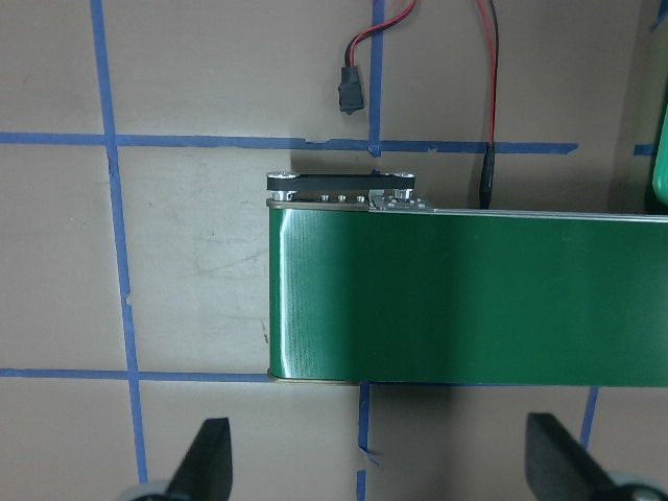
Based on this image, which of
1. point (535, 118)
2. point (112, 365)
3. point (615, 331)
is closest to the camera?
point (615, 331)

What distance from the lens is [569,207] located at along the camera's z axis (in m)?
0.45

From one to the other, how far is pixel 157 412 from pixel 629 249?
0.48 meters

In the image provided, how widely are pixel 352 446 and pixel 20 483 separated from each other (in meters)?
0.37

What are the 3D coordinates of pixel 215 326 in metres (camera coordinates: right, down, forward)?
(-0.122, 0.074, 0.487)

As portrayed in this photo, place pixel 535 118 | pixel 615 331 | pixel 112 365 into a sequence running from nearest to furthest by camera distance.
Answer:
1. pixel 615 331
2. pixel 535 118
3. pixel 112 365

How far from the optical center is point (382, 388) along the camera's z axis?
0.51 meters

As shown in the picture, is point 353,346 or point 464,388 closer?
point 353,346

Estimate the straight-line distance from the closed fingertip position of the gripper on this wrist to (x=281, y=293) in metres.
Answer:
0.25

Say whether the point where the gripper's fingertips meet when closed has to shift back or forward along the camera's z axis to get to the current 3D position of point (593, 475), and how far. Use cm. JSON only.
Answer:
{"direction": "back", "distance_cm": 5.0}

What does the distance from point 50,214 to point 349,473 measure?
40.5 cm

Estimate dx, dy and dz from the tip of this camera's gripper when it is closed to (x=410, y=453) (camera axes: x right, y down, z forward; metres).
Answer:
(0.068, 0.161, 0.365)

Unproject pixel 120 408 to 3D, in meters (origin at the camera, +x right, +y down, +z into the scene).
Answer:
(-0.229, 0.165, 0.512)

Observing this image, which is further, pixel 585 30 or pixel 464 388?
pixel 464 388

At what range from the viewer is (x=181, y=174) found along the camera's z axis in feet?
1.47

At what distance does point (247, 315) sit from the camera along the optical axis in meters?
0.48

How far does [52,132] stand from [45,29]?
86mm

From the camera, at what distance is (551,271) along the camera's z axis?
1.289ft

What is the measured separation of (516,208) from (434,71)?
147 millimetres

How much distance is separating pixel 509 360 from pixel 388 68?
27.2 cm

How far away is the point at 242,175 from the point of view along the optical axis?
44.7 cm

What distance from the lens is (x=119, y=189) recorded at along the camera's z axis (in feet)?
1.48

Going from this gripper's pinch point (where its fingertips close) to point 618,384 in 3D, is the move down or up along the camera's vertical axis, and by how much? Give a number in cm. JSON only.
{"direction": "down", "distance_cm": 5.8}

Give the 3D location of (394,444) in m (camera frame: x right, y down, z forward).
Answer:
(0.062, 0.207, 0.522)

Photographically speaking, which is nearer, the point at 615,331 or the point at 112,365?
the point at 615,331

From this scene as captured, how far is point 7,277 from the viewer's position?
1.552ft

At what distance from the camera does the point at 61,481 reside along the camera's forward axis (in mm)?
537
